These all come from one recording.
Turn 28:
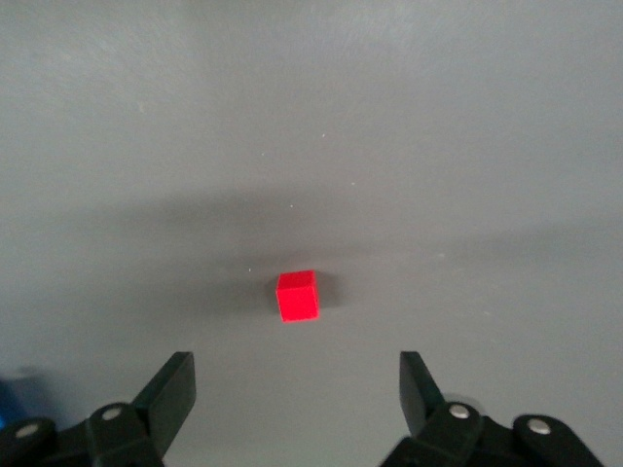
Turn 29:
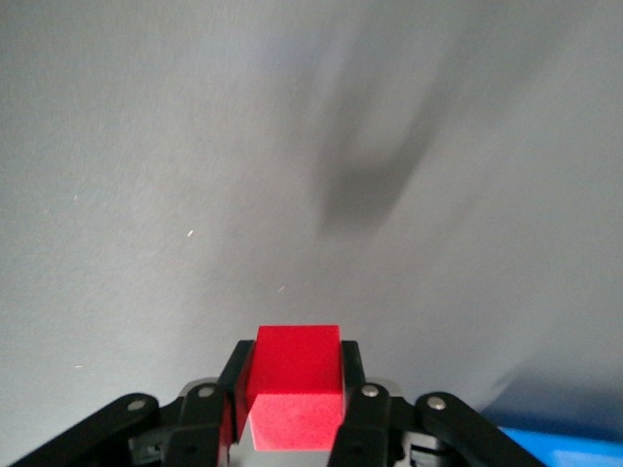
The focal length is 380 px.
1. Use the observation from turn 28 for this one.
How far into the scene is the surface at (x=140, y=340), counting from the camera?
around 40.4 cm
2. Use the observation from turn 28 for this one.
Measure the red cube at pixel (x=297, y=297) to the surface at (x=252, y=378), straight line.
around 14.2 cm
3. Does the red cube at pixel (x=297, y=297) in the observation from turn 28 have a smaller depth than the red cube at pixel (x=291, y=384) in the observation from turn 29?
no
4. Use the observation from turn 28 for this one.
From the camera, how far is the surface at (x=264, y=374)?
around 42.0 cm
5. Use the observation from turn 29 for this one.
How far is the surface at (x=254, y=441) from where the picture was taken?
around 13.7 cm
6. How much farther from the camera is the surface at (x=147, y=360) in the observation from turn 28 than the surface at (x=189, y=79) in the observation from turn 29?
23.2 cm
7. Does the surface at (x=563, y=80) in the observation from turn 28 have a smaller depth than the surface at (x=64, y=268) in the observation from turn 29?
no
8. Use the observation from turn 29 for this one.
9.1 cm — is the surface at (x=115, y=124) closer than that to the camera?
no
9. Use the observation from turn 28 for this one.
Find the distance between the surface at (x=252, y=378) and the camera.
around 42.2 cm
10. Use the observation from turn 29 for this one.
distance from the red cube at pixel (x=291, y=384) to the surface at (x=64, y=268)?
around 17.7 cm
